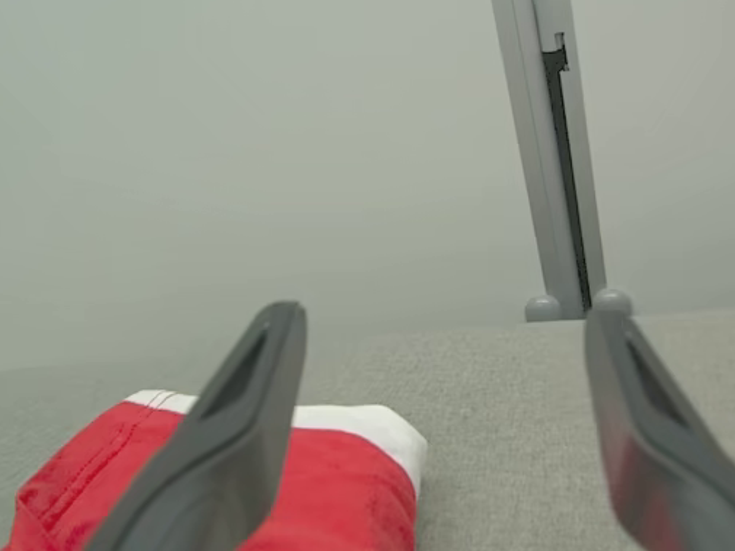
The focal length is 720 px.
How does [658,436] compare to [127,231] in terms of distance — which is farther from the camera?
[127,231]

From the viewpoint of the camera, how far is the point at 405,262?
2.532 ft

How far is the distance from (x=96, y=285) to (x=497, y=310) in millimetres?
513

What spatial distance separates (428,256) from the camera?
2.493ft

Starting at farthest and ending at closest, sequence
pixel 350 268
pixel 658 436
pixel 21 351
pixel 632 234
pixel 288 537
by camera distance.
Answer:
pixel 21 351, pixel 350 268, pixel 632 234, pixel 288 537, pixel 658 436

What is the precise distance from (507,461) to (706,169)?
43.0 centimetres

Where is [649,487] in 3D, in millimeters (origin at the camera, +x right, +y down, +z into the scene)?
(31, 24, 76)

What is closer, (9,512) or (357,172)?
(9,512)

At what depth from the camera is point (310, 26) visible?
2.275 ft

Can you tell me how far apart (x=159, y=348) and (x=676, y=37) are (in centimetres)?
71.1

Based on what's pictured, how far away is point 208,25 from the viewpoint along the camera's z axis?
72.9 centimetres

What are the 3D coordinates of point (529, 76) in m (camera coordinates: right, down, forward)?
(0.147, -0.183, 0.642)

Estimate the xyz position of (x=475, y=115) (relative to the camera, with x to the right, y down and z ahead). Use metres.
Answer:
(0.102, -0.153, 0.674)

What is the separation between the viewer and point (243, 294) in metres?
0.865

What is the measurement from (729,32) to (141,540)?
634mm

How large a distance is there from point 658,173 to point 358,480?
0.499 meters

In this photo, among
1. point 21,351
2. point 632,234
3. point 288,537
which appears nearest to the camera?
point 288,537

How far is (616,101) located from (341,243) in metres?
0.325

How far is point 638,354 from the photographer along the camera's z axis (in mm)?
92

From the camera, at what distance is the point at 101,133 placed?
2.740 ft

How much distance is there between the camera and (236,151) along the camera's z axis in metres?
0.783

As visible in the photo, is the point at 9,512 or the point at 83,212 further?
the point at 83,212

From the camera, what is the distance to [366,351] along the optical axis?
472mm
